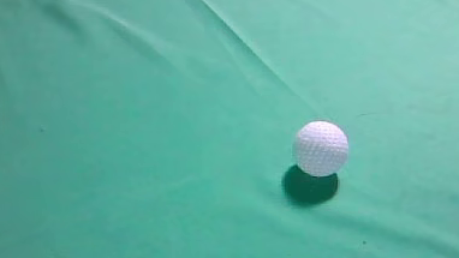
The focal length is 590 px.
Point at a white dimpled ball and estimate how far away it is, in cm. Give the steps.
Position in the image: (321, 147)
Edges: (321, 121), (321, 175)
Apparent span = 175 - 121 = 54 px
Actual span ≈ 3.8 cm
Distance from the camera = focal length × actual span / apparent span = 590 × 3.8 / 54 = 41.5 cm
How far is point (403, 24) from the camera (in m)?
0.598
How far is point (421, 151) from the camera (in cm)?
45.8
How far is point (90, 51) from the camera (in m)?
0.560
